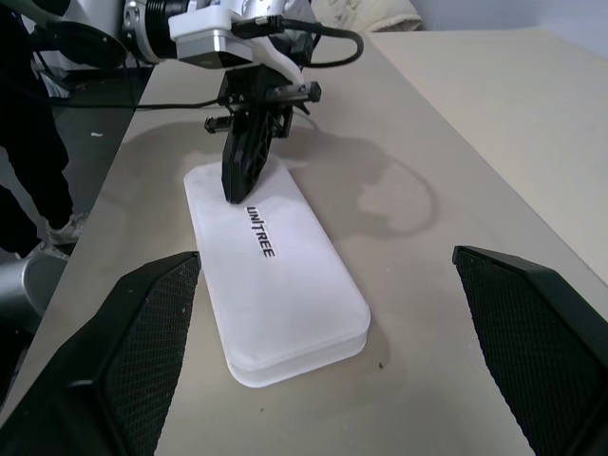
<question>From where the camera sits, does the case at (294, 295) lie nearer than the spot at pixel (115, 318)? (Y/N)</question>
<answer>N.</answer>
